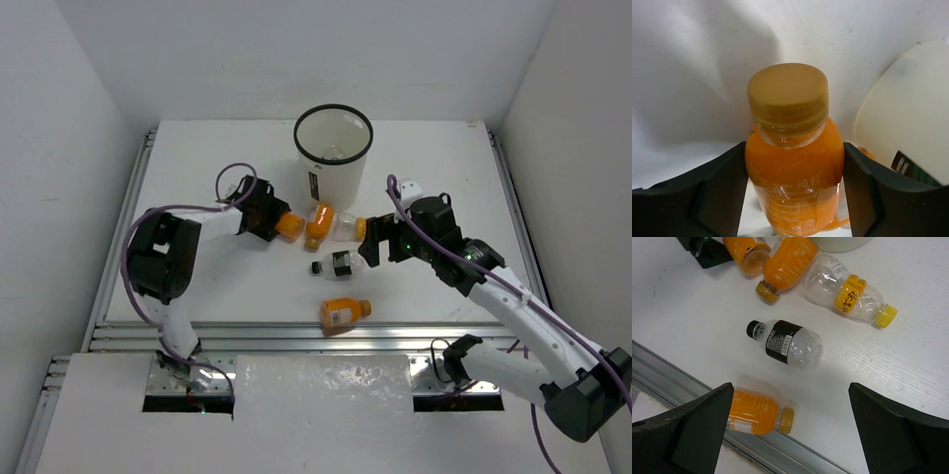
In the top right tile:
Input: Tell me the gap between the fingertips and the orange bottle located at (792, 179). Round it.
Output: About 4cm.
